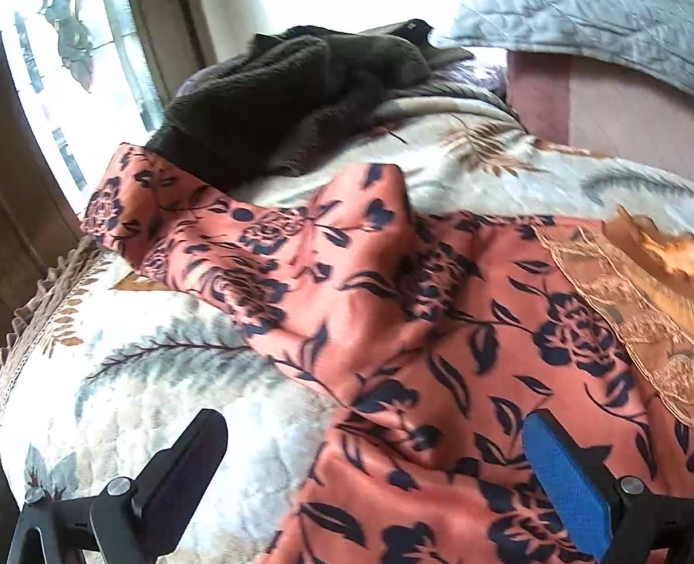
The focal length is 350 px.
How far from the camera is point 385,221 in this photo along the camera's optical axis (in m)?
0.22

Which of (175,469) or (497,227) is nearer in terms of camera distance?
(175,469)

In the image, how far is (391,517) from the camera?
124mm

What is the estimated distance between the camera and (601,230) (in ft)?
0.79

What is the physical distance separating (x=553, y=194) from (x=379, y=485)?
1.068 feet

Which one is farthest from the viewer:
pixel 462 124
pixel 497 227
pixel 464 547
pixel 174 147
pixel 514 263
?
pixel 462 124

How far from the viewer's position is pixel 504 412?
0.512 feet

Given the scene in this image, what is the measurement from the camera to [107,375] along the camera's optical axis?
0.743 feet

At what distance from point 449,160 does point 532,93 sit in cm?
26.5

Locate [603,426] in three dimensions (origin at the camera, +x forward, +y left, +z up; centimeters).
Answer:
(13.1, -13.1, -7.2)

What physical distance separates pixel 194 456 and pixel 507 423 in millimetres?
145

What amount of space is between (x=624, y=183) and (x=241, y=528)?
49.7 centimetres

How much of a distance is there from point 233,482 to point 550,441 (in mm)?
151

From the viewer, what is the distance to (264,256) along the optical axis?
0.950ft

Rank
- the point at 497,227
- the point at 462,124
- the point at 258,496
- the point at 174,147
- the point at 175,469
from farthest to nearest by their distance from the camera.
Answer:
the point at 462,124 → the point at 174,147 → the point at 497,227 → the point at 258,496 → the point at 175,469

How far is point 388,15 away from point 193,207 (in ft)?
2.40

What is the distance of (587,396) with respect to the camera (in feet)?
0.48

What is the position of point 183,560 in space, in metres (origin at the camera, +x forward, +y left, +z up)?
(0.122, 0.089, -0.139)

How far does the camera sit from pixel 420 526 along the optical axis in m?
0.12

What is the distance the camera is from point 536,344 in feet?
0.59

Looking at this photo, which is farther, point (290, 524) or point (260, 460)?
point (260, 460)

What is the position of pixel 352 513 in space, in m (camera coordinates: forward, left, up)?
(0.127, -0.001, -0.100)

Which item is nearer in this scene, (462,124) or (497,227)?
(497,227)
